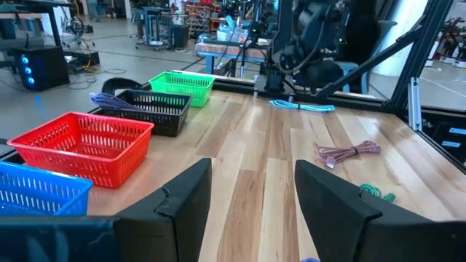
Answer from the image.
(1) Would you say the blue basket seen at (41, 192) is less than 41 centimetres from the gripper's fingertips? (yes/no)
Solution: yes
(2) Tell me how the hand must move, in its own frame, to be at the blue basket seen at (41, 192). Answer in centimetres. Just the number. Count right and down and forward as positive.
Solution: -22.8, 9.7, 12.7
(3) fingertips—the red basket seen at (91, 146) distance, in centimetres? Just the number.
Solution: 38.5
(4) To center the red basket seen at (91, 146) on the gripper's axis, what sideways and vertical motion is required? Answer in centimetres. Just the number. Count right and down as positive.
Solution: -25.5, 10.2
